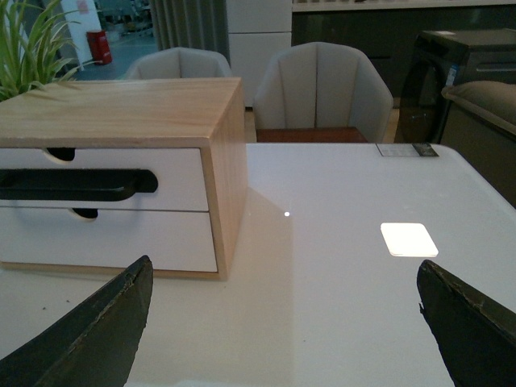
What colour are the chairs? The chairs are light grey.
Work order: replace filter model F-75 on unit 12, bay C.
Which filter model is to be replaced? F-75
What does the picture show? A wooden box with white drawer fronts and a black handle sits on a white table, with light grey chairs behind it and dark gripper fingers at the lower edges.
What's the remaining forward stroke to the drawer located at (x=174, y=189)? 9.7 inches
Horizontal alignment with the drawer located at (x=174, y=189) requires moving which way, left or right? left
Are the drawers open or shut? They look shut.
